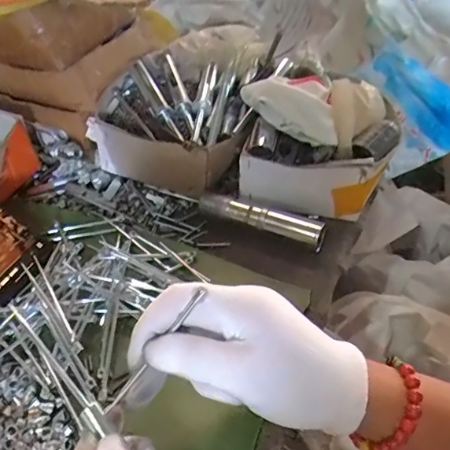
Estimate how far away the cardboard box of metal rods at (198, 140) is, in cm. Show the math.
Edge pixels: (88, 118), (256, 118)
Physical size ≈ 18.7 cm
Apparent size = 256 - 88 = 168 px
Focal length ≈ 470 px
Depth = focal length × physical size / apparent size = 470 × 18.7 / 168 = 52.3 cm
